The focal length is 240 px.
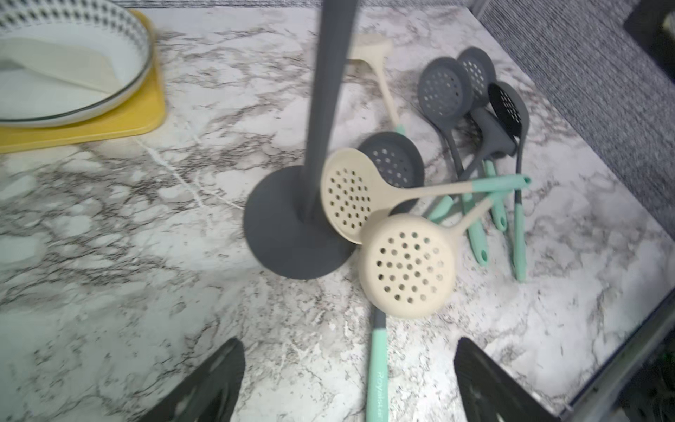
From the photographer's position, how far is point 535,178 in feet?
1.32

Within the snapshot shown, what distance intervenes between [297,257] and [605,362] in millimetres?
400

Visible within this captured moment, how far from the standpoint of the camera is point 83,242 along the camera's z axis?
0.22 meters

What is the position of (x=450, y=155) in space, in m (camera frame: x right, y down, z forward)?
(0.170, -0.089, 0.381)

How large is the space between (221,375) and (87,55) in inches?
16.59

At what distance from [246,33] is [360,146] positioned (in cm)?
29.1

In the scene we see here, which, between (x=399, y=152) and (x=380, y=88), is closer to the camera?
(x=399, y=152)

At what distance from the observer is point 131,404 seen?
0.19 metres

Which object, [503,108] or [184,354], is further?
[503,108]

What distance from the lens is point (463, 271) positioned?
0.30 meters

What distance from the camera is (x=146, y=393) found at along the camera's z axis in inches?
7.61

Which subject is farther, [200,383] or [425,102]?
[425,102]

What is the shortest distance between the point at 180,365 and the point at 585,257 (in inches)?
21.00

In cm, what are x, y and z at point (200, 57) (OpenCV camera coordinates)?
(-21.4, -21.8, 34.8)

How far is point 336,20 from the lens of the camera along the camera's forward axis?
10.9cm

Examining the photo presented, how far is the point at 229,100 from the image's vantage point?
1.075 ft

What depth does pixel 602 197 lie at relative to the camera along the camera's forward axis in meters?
0.42

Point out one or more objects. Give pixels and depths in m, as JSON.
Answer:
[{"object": "counter", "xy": [109, 293], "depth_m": 0.214}, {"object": "kitchen utensil rack", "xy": [277, 234], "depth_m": 0.264}]
